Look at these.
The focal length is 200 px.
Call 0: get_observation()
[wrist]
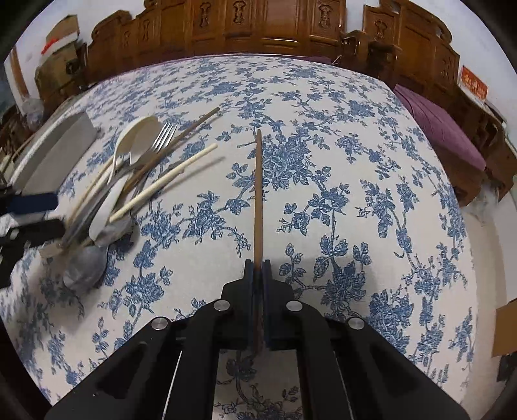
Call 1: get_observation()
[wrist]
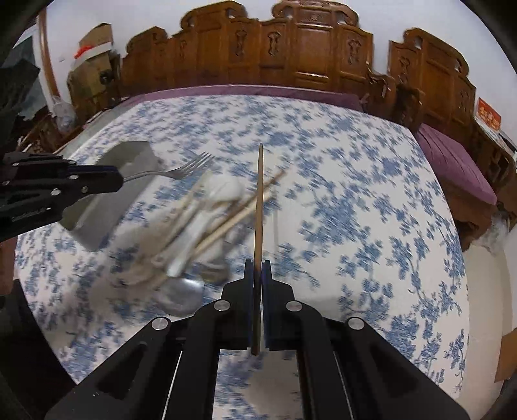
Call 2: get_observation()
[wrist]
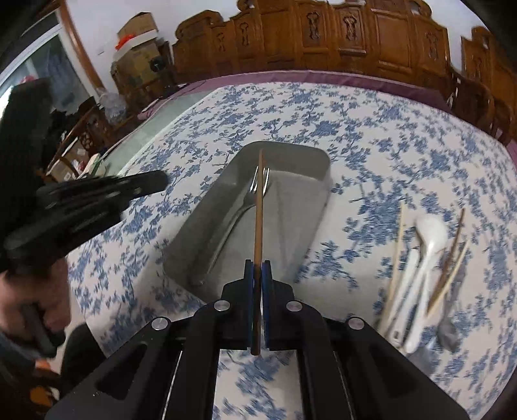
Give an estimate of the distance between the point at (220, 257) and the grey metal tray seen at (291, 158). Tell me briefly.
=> Somewhere around 0.160 m.
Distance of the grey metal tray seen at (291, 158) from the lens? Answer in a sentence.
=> The camera is 0.262 m from the grey metal tray seen at (291, 158).
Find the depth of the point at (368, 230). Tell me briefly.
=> Roughly 0.207 m from the viewpoint.
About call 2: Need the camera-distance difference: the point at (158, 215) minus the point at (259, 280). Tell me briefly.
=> 0.195 m, approximately.
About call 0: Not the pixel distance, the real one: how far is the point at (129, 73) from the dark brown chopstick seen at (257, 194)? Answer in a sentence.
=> They're about 0.805 m apart.
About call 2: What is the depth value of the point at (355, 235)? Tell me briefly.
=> Around 0.209 m.
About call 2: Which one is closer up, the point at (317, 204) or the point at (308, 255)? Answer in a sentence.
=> The point at (308, 255) is closer.
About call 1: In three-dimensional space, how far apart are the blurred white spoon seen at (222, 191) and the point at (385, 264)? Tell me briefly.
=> 0.227 m
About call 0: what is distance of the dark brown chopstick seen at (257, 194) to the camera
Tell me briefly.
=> Around 0.160 m.
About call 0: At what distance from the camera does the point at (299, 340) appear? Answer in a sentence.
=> Its depth is about 0.065 m.
